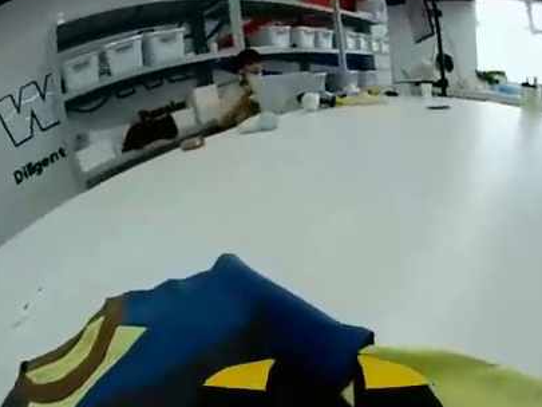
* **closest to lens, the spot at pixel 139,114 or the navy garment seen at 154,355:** navy garment seen at 154,355
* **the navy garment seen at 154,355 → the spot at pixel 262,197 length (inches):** 9.9
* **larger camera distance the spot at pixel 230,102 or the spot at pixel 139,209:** spot at pixel 230,102
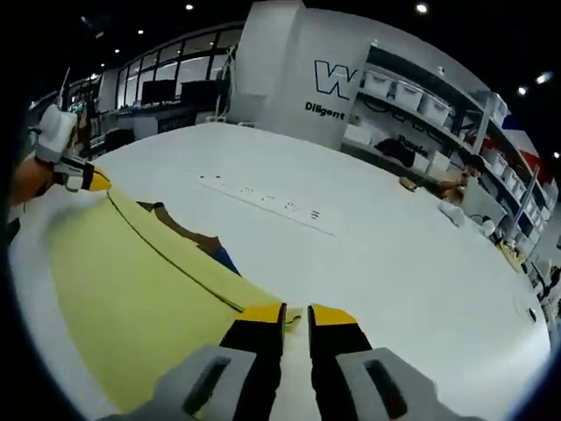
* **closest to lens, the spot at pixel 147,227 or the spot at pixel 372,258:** spot at pixel 147,227
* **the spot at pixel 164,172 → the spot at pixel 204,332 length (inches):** 13.5
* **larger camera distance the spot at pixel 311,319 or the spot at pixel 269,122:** spot at pixel 269,122
